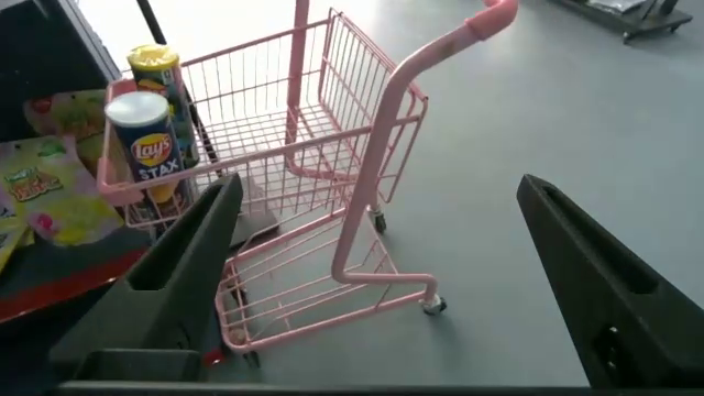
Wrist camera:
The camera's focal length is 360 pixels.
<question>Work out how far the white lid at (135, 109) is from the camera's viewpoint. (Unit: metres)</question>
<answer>0.435 metres.</answer>
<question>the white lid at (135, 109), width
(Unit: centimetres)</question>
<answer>7.2 centimetres.</answer>
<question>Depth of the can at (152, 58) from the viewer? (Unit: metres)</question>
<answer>0.524 metres.</answer>
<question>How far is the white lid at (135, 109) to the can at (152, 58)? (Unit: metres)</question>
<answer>0.134 metres.</answer>
